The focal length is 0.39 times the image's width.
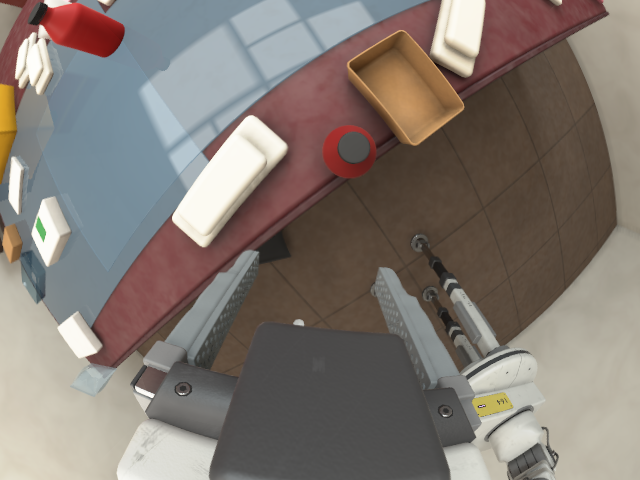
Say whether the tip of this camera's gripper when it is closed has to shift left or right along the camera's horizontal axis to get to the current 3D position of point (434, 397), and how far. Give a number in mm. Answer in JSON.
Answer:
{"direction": "right", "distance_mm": 33}

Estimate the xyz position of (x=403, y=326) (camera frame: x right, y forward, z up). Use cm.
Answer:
(3.9, 10.7, -4.1)

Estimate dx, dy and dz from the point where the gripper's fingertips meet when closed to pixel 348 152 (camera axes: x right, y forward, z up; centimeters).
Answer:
(3.0, 7.5, 11.0)

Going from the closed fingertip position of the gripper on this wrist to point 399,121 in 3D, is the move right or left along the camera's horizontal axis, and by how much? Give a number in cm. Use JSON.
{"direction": "right", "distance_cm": 13.4}

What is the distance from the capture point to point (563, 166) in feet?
3.391

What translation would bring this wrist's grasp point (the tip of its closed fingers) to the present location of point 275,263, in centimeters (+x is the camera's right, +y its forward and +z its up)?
(-22.8, 109.9, -10.0)

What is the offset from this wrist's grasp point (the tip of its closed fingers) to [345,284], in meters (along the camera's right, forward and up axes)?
(0.136, 1.131, -0.215)

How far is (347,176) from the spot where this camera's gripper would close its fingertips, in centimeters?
17.3

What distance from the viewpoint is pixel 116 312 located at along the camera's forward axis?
1.707 ft

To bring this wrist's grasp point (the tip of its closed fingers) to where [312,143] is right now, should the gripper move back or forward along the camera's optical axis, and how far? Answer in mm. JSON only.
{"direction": "forward", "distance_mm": 222}

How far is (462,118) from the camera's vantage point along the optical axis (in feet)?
3.303

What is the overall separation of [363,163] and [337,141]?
0.131 ft

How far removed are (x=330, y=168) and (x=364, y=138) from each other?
7.5 centimetres

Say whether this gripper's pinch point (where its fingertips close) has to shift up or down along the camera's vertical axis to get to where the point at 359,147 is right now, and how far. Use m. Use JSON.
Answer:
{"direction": "up", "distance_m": 0.115}

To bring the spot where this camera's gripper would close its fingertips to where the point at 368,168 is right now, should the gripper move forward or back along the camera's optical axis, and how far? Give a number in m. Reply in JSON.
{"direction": "forward", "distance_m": 0.131}

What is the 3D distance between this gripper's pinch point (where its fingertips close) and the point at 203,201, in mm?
280

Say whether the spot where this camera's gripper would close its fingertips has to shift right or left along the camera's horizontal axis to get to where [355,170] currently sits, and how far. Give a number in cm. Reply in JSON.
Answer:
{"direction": "right", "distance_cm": 4.4}

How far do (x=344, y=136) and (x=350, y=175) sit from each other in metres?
0.069

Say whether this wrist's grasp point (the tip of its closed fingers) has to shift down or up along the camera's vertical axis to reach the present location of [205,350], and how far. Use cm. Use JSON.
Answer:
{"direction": "down", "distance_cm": 2.0}

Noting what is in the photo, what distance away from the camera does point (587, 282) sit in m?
1.175
